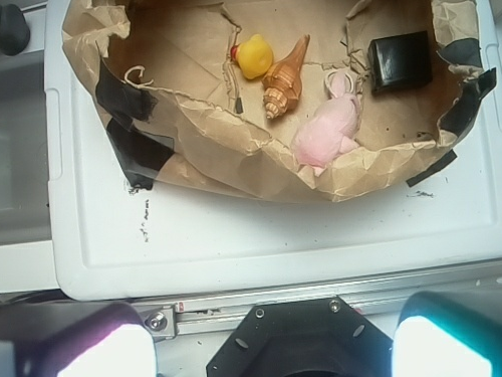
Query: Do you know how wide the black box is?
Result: 5 cm
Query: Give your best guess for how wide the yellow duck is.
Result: 3 cm
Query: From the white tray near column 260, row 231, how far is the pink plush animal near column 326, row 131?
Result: 10 cm
